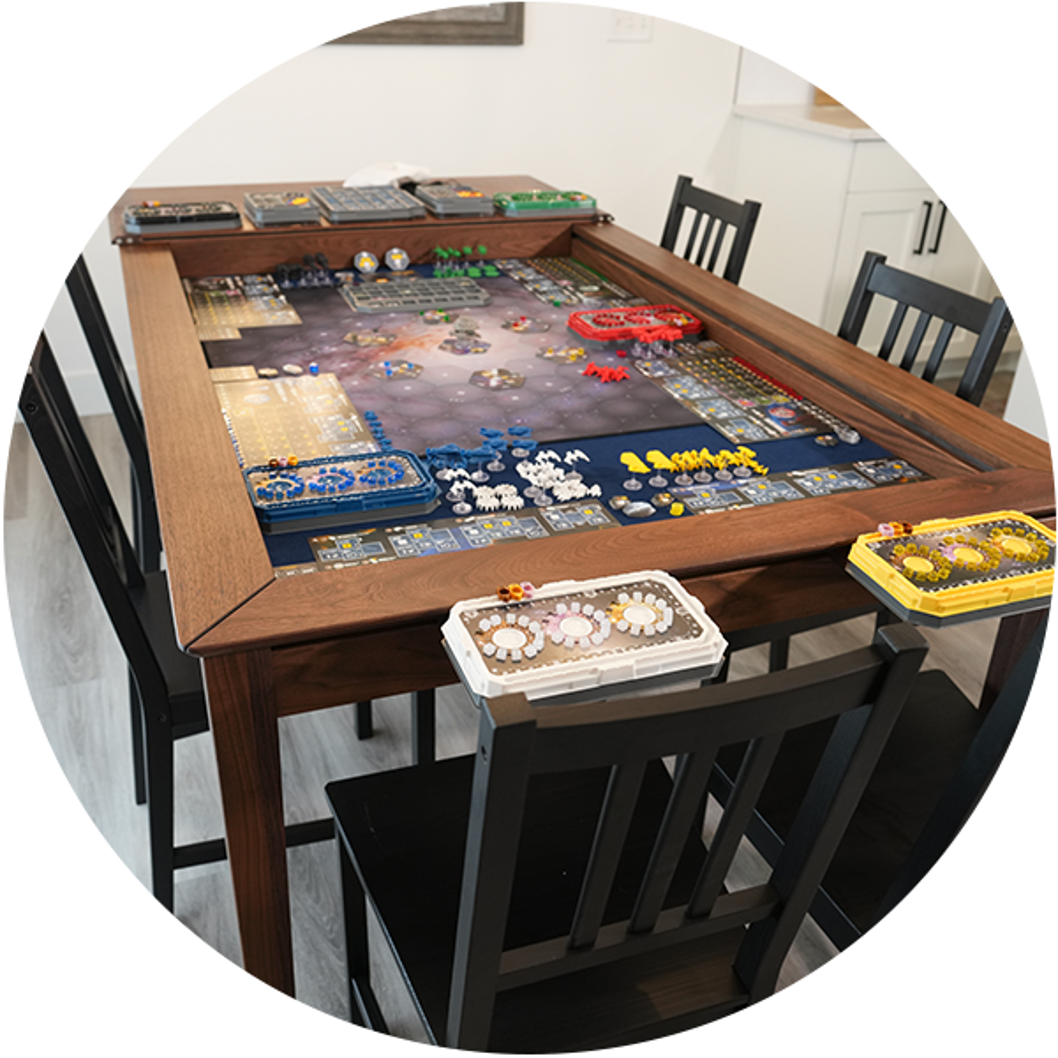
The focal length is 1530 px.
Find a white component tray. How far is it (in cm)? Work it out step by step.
Pixel: (582, 640)
Endpoints: (448, 648), (716, 630)
Size in the image = √((716 - 448)² + (648 - 630)²) = 269 px
Real size ≈ 24.1 cm
Distance from the camera = focal length · real size / size in the image = 1530 · 24.1 / 269 = 137.1 cm
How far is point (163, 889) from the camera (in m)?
1.83
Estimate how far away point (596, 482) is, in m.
1.71
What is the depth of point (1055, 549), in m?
1.50
